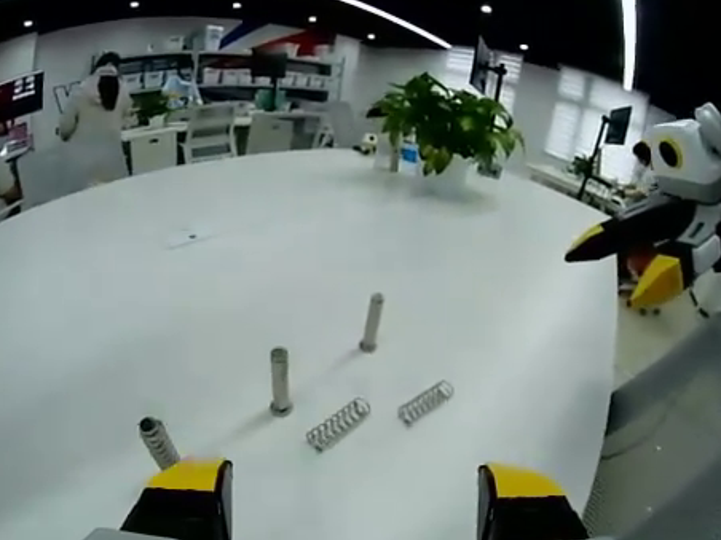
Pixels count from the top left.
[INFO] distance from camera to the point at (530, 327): 38.0 cm
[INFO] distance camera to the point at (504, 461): 21.0 cm
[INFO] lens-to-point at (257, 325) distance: 31.8 cm
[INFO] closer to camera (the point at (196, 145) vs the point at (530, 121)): The point at (196, 145)
